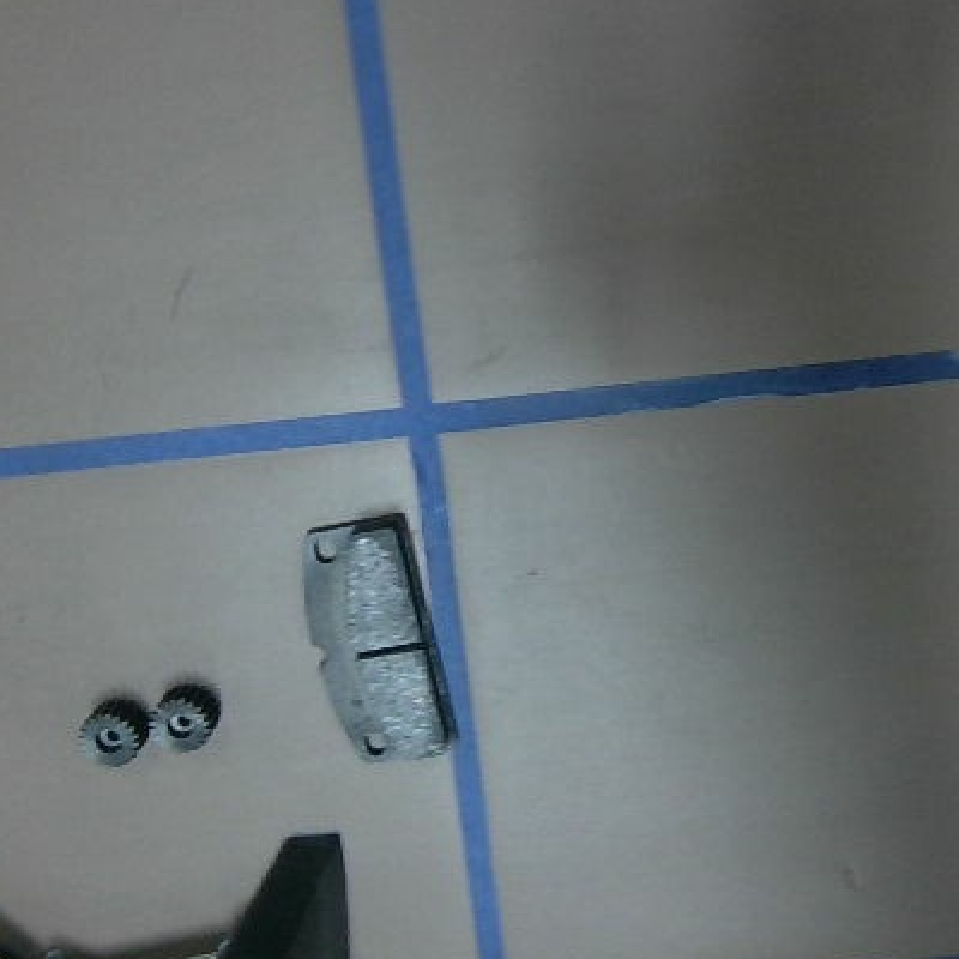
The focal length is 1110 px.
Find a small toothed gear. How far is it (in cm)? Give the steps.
Position in the image: (188, 713)
Edges: (188, 684), (188, 749)
Apparent size = 749 - 684 = 65 px
True size ≈ 2.2 cm
Distance = focal length * true size / apparent size = 1110 * 2.2 / 65 = 37.6 cm
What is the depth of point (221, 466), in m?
0.375
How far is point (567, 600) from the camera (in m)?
0.390
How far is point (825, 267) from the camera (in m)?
0.359
